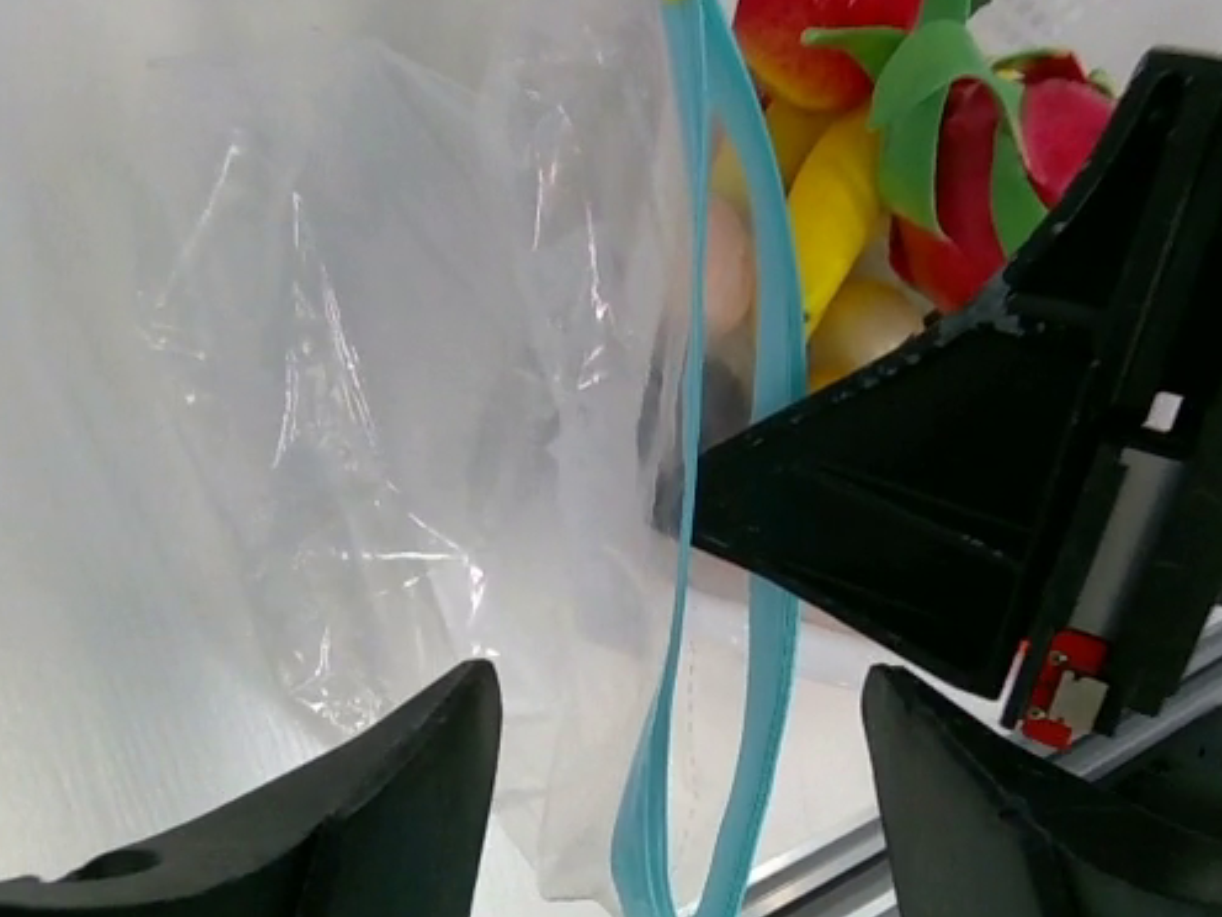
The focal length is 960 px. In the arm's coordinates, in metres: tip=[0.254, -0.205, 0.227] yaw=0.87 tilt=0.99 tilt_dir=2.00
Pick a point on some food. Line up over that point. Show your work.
Food: at (787, 77)
Where the gripper would land: (357, 615)
Error right in the picture ≈ 0.124 m
Error up in the picture ≈ 0.187 m
Picture right, in the arm's axes = (cos(yaw), sin(yaw)) = (cos(0.87), sin(0.87)) = (0.645, 0.764)
Picture up, in the arm's axes = (-sin(yaw), cos(yaw)) = (-0.764, 0.645)
Move = error right × picture right + error up × picture up = 0.124 × (0.645, 0.764) + 0.187 × (-0.764, 0.645) = (-0.063, 0.215) m
Goal = tip + move = (0.254, -0.205) + (-0.063, 0.215) = (0.191, 0.010) m
Length of the move = √((-0.063)² + 0.215²) = 0.224 m
Lined up before the move (within 0.02 m)? 0.224 ≥ 0.02, so no
